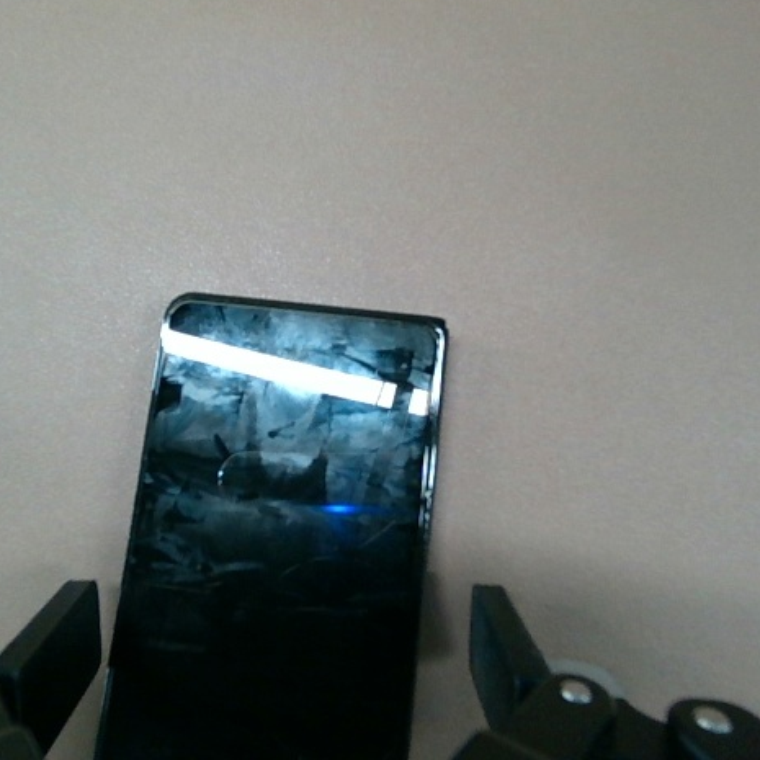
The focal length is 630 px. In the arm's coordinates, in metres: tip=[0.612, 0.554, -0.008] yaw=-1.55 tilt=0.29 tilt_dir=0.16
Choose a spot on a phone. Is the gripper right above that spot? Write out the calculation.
Phone: at (268, 621)
Where the gripper would land: (290, 600)
Gap right in the image ≈ -0.004 m
Gap up in the image ≈ -0.002 m
Image right, in the arm's axes = (cos(yaw), sin(yaw)) = (cos(-1.55), sin(-1.55)) = (0.021, -1.000)
Image up, in the arm's axes = (-sin(yaw), cos(yaw)) = (1.000, 0.021)
Move = gap right · image right + gap up · image up = -0.004 · (0.021, -1.000) + (-0.002) · (1.000, 0.021) = (-0.002, 0.004) m
New position = tip + move = (0.612, 0.554) + (-0.002, 0.004) = (0.610, 0.558) m
Length of the move = √((-0.002)² + 0.004²) = 0.004 m
Lined up (within 0.02 m)? 0.004 < 0.02, so yes
